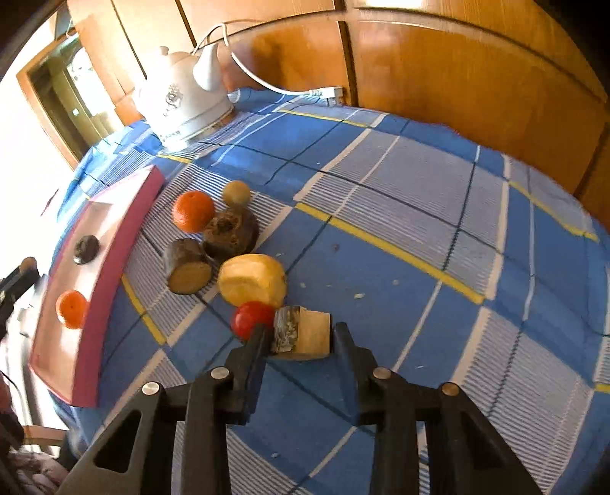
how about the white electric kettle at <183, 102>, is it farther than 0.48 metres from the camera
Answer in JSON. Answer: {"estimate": false}
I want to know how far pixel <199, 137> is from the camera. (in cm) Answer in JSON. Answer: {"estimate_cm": 31.4}
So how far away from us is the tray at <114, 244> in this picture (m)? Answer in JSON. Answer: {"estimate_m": 0.181}
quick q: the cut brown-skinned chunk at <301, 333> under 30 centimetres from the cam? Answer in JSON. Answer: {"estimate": true}
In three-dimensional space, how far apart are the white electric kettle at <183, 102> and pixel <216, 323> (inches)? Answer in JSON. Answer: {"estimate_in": 12.8}
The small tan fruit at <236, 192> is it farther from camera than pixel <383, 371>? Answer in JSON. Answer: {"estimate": true}
